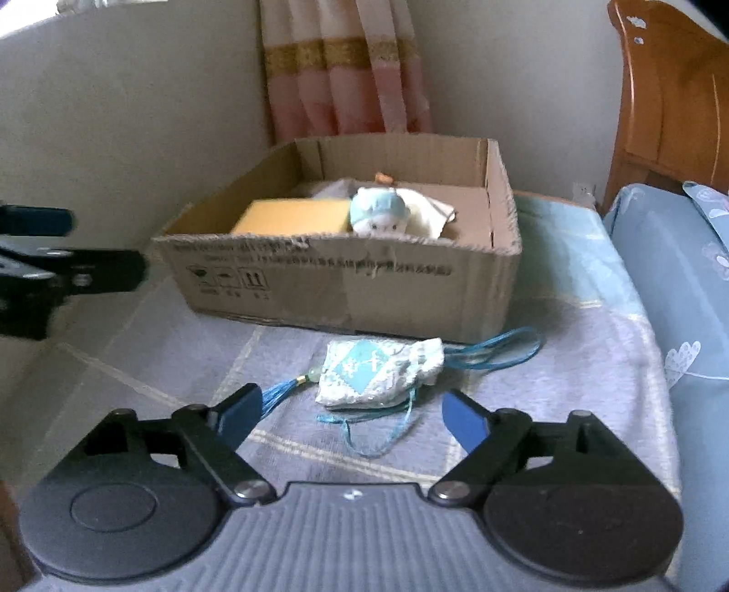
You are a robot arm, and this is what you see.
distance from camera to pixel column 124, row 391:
9.0 inches
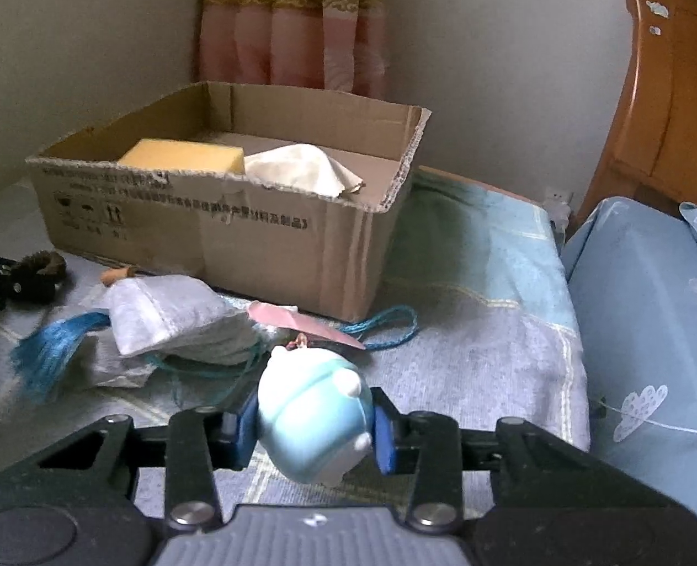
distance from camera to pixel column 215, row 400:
7.6 inches
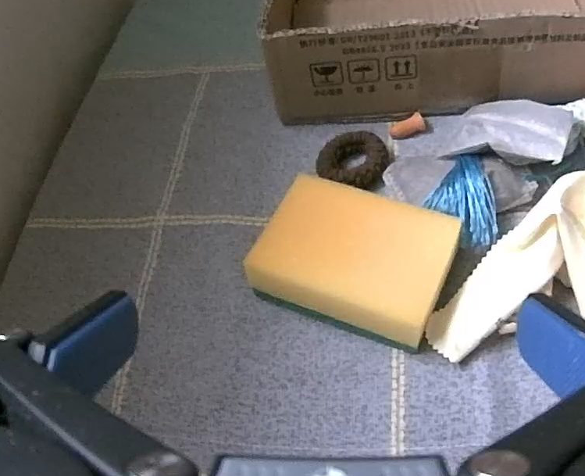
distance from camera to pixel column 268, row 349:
12.5 inches
